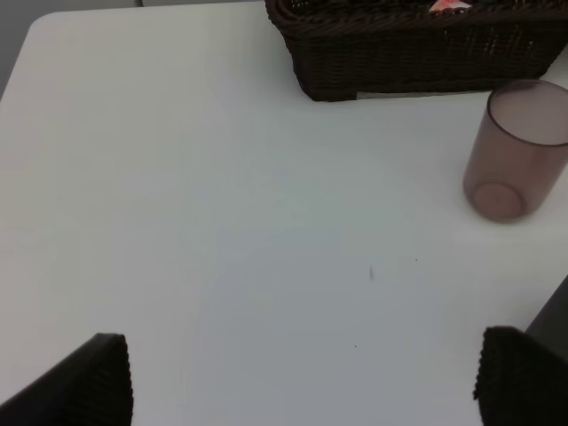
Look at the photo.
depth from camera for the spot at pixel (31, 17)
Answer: About 71.7 cm.
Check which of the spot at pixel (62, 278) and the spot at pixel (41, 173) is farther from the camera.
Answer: The spot at pixel (41, 173).
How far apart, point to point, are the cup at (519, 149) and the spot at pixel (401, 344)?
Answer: About 16.4 cm.
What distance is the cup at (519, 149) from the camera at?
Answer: About 38.9 cm.
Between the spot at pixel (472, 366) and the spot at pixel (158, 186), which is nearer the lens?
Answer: The spot at pixel (472, 366).
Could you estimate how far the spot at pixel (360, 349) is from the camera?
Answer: About 39.4 cm.
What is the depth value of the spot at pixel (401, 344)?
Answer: About 39.5 cm.
